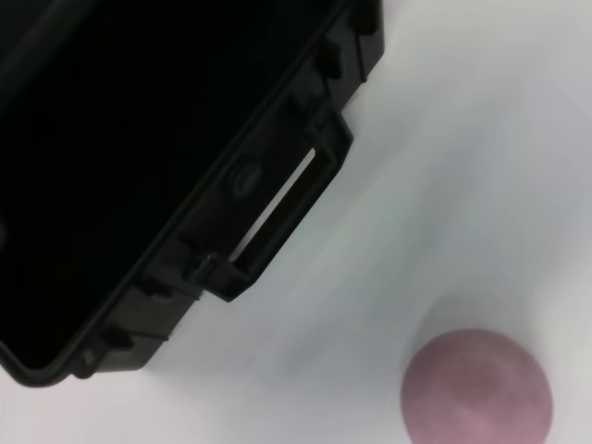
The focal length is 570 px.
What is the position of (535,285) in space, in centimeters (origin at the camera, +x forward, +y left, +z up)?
(29.7, -13.0, -3.5)

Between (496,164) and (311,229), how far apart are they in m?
0.105

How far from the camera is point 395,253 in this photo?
31.2cm

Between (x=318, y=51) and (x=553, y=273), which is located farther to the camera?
(x=553, y=273)

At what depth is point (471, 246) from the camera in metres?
0.305

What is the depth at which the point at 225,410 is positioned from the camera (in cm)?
31.7

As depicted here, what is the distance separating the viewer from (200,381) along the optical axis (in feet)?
1.057

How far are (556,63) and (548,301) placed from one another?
0.416 feet

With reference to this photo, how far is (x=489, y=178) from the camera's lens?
309 mm

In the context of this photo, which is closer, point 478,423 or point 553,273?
point 478,423

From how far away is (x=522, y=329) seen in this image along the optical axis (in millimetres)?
295

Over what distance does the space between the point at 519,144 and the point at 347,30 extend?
0.385 ft

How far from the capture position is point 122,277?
0.242 meters

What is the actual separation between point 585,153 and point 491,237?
0.065 meters

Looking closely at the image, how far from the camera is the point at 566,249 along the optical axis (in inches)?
11.69

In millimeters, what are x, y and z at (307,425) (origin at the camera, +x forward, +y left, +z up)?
(308, -14, -112)

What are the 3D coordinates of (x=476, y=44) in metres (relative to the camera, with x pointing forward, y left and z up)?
(0.320, -0.108, 0.095)

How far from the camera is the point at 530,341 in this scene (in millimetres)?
293

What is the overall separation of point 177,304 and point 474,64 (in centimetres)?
20.7

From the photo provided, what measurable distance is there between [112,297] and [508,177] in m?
0.209
